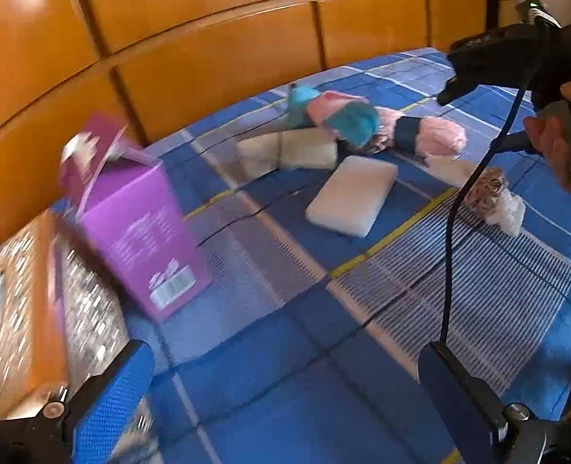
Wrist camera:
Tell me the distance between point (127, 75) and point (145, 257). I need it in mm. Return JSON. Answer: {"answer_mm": 365}
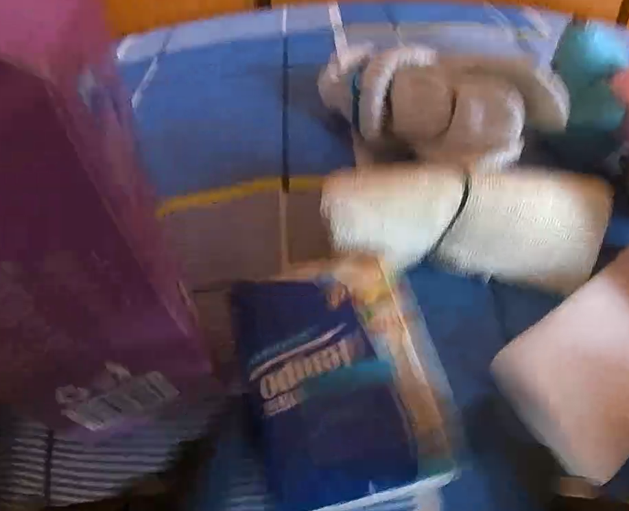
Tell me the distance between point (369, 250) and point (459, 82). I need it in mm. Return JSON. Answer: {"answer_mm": 80}
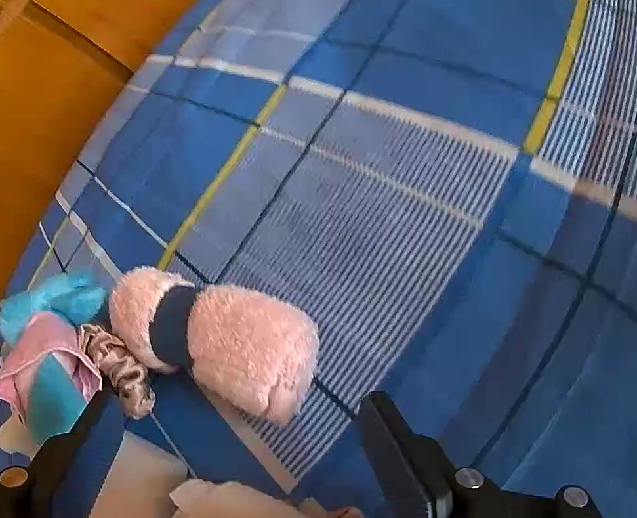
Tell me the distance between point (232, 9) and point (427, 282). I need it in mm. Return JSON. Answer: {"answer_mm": 312}
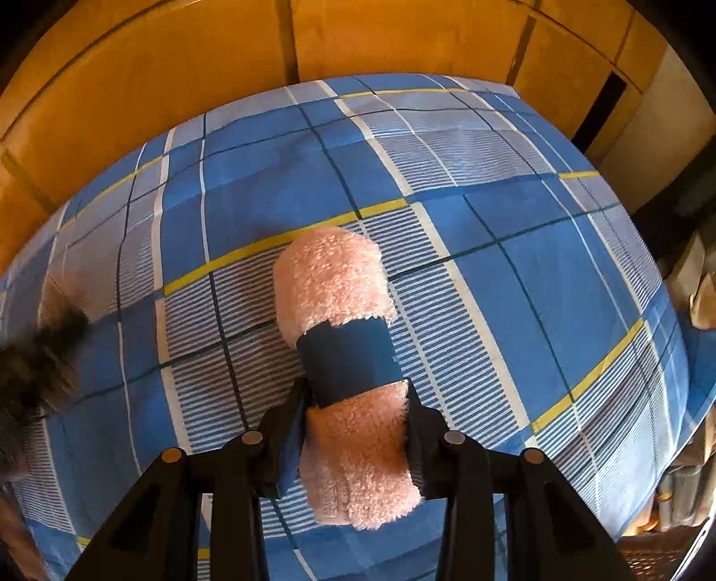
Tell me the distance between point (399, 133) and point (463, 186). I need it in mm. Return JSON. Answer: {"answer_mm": 73}
